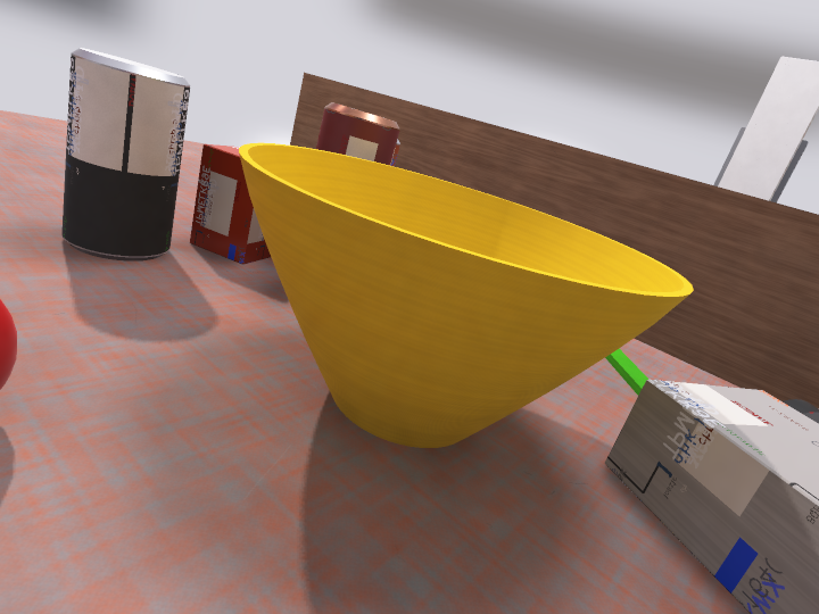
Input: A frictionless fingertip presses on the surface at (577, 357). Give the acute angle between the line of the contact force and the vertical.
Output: Approx. 61 degrees.
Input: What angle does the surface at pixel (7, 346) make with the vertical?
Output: Approx. 11 degrees.
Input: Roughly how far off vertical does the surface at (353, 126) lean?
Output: Approx. 0 degrees.
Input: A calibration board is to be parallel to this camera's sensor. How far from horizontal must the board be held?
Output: Approx. 71 degrees.
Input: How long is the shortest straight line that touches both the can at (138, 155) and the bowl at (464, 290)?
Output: Approx. 4.2 in.
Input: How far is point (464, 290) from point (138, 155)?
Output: Approx. 10.3 in.
